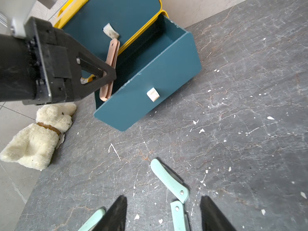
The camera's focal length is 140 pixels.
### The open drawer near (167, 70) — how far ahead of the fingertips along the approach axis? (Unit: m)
0.181 m

